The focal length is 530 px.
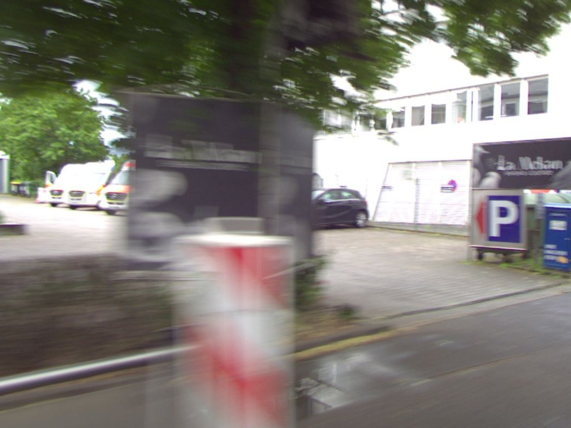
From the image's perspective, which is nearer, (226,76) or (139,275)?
(139,275)

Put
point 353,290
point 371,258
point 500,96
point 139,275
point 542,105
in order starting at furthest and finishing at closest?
point 542,105 > point 500,96 > point 371,258 > point 353,290 > point 139,275

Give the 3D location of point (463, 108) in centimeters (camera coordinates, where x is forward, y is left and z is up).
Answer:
(2577, -871, 496)

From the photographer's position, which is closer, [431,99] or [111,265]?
[111,265]

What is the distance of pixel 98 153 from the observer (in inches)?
178

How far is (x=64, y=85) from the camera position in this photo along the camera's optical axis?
594 cm

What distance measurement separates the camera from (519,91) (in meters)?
25.9

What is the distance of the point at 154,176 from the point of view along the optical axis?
4.66 meters

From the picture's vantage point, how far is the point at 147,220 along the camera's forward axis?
466 centimetres

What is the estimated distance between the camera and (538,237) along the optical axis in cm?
1039

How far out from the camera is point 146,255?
15.3ft

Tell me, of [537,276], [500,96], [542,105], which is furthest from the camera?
[542,105]

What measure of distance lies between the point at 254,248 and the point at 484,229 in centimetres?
780

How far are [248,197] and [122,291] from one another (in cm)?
345

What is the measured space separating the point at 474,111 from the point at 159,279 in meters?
21.9

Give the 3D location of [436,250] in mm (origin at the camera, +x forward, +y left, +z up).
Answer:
(13140, -3752, -864)

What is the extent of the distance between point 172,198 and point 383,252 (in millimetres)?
8576

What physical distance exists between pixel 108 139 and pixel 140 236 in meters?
0.83

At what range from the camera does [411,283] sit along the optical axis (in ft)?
28.3

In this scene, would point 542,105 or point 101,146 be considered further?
point 542,105

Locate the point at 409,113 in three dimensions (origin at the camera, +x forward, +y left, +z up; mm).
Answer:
(32887, -7714, 5986)

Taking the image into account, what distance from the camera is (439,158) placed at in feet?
83.5

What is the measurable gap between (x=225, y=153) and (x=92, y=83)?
163 inches
